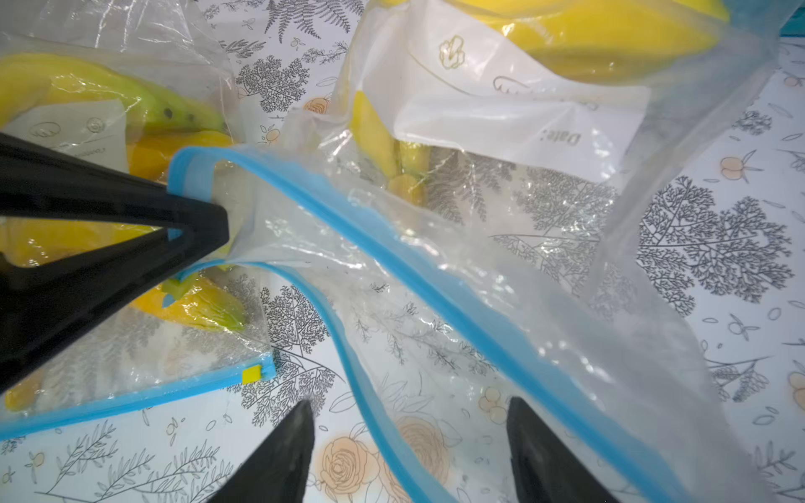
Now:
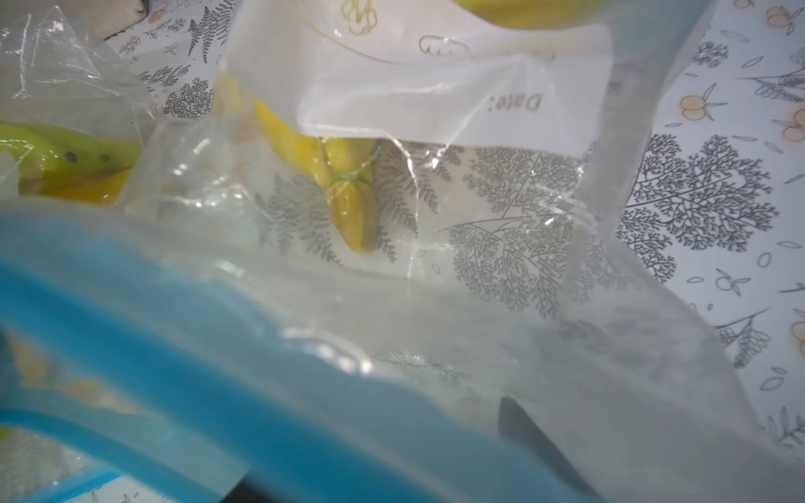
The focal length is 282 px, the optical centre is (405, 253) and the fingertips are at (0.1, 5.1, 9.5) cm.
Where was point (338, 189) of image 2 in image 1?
[401, 184]
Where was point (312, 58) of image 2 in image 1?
[411, 82]
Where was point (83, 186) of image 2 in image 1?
[162, 138]
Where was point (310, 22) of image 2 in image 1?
[413, 54]
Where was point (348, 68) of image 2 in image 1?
[437, 94]
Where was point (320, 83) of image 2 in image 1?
[415, 102]
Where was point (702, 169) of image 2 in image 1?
[731, 224]
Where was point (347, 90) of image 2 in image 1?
[435, 110]
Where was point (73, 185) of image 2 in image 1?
[155, 136]
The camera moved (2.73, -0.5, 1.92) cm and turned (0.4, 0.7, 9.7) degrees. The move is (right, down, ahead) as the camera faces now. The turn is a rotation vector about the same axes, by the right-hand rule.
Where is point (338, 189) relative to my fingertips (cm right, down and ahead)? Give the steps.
Match in image 1: (401, 184)
Lens distortion: small
Corrected for the turn = (401, 184) rotated by (-0.4, -0.7, -9.7) degrees = (386, 188)
Parallax in x = 386 - 338 = 48 px
Pixels from centre = 386 - 405 = -19 px
Depth = (focal length * move right - pixels from centre * move ahead) / parallax = (282 * 2.73 - (-19) * 1.92) / 48 = (769.86 - (-36.48)) / 48 = 806.34 / 48 = 16.8 cm
Right of the camera ~ -4.0 cm
Down from the camera ~ -3.6 cm
Offset = (right, down, depth) - fingertips = (-4.0, -3.6, 16.8) - (0.1, 5.1, 9.5) = (-4.1, -8.7, 7.3) cm
Between the fingers? no
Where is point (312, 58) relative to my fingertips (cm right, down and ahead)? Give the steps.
Match in image 1: (411, 82)
Lens distortion: small
Corrected for the turn = (411, 82) rotated by (-0.4, -0.7, -9.7) degrees = (379, 86)
Parallax in x = 379 - 312 = 67 px
Pixels from centre = 379 - 405 = -26 px
Depth = (focal length * move right - pixels from centre * move ahead) / parallax = (282 * 2.73 - (-26) * 1.92) / 67 = (769.86 - (-49.92)) / 67 = 819.78 / 67 = 12.2 cm
Right of the camera ~ -4.1 cm
Down from the camera ~ -7.9 cm
Offset = (right, down, depth) - fingertips = (-4.1, -7.9, 12.2) - (0.1, 5.1, 9.5) = (-4.2, -13.0, 2.7) cm
Between the fingers? no
